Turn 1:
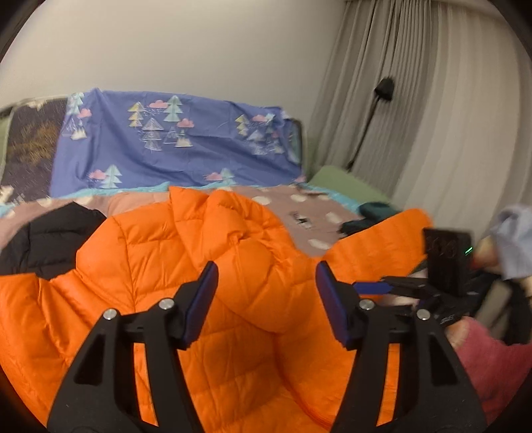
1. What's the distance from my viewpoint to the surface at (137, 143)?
80.9 cm.
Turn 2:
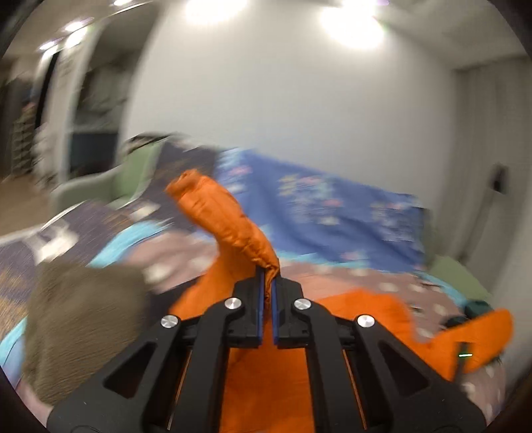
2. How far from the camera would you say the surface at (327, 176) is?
118.0 cm.
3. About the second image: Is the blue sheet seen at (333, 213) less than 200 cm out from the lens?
Yes.
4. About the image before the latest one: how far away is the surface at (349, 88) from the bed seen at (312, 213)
109.1 cm.
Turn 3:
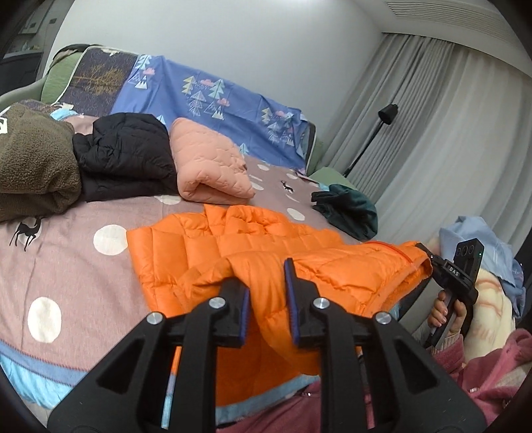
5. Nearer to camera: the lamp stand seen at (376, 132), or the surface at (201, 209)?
The surface at (201, 209).
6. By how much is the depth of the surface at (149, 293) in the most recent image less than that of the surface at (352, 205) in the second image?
94.3 cm.
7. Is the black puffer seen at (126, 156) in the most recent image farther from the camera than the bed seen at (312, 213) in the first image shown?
No.
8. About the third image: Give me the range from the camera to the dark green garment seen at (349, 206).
73.5 cm.
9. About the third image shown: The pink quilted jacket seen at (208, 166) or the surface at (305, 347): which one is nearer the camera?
The surface at (305, 347).
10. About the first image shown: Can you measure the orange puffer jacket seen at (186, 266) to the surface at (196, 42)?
126.4 cm.
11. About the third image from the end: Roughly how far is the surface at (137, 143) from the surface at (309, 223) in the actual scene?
87.3 cm.
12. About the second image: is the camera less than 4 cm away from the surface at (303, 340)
No.
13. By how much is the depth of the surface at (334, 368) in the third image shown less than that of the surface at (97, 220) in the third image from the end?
22.8 cm.
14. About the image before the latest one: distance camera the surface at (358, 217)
114.6 cm.
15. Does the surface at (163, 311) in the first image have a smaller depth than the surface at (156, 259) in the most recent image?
Yes.
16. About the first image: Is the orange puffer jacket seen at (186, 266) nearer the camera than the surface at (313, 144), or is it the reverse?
The orange puffer jacket seen at (186, 266).
